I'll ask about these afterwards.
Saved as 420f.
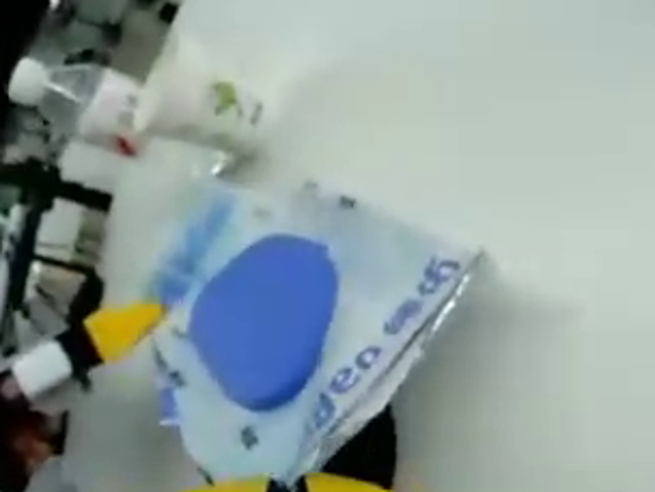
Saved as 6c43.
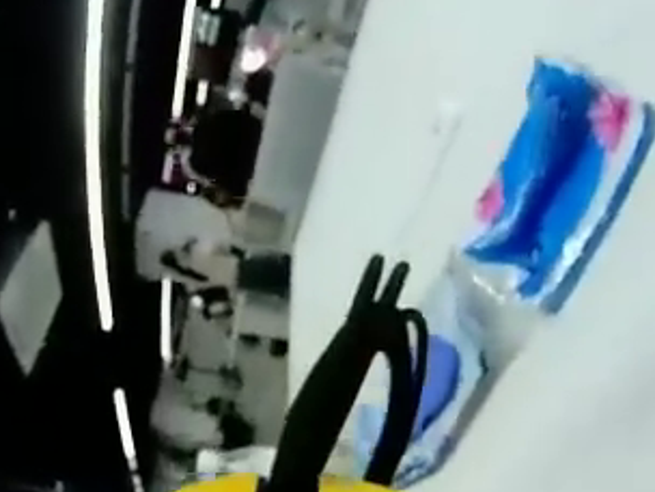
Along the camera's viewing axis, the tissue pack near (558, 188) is 23.0 cm out.
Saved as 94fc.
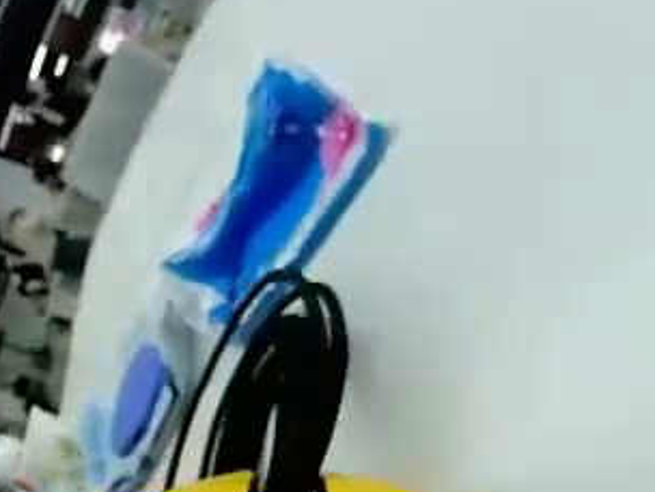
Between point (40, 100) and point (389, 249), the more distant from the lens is point (40, 100).
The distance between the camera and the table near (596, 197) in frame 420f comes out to 12.4 cm.
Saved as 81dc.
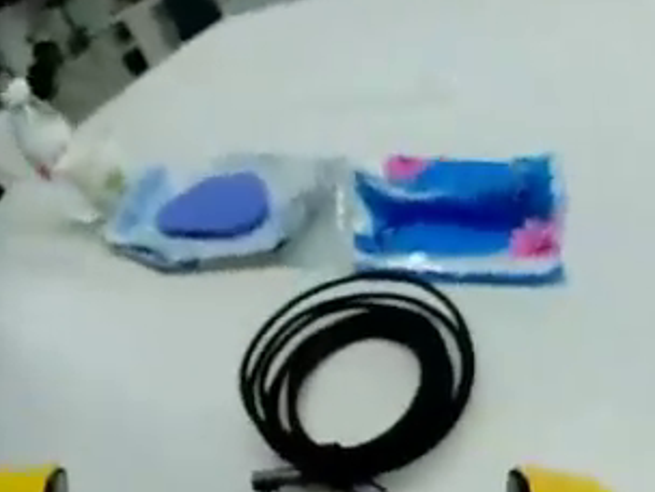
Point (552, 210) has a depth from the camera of 24.7 cm.
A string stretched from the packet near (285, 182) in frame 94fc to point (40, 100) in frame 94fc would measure 382.8 cm.
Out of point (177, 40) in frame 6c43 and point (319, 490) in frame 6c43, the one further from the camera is point (177, 40) in frame 6c43.
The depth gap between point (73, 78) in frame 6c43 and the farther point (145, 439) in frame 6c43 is 152.4 cm.
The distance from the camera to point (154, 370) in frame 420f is 34.5 cm.
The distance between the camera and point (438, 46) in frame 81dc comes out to 51.2 cm.
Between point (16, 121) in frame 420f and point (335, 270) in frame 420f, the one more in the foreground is point (335, 270) in frame 420f.
